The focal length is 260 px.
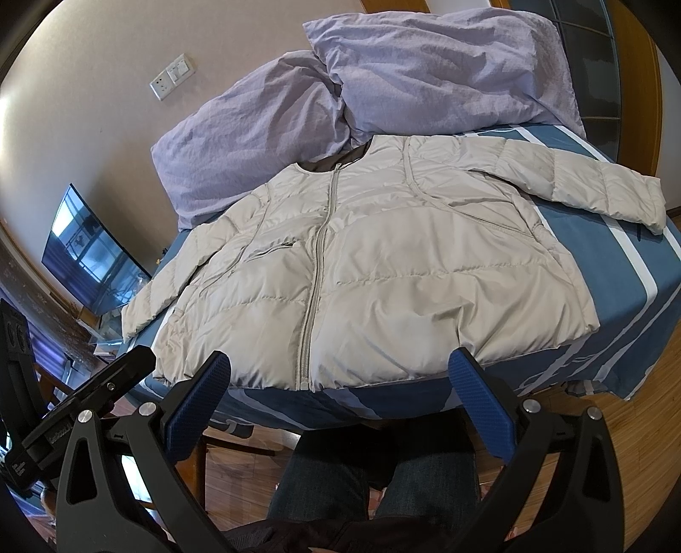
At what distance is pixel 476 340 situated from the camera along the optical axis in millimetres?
172

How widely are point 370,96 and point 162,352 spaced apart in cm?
63.7

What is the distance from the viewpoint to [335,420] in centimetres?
26.3

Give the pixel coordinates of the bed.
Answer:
(629, 272)

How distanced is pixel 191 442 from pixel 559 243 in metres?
0.32

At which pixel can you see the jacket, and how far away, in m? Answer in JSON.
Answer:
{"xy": [404, 264], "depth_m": 0.251}

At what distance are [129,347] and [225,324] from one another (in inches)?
16.57

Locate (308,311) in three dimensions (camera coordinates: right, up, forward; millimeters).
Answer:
(-30, -34, 261)

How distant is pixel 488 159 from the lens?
31.4cm

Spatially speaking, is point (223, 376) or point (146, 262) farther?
point (146, 262)

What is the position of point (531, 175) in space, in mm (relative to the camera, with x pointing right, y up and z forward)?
(263, 138, 264)

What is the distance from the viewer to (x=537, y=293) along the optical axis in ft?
0.57

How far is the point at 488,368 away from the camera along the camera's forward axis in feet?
0.56

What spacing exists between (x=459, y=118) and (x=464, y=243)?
1.315ft

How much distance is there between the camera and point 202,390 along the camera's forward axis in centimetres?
8.4

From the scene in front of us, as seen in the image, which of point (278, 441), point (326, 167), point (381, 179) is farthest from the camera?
point (278, 441)

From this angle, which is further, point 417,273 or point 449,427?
point 449,427

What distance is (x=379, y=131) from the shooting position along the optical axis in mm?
541

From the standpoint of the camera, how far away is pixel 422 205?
298mm
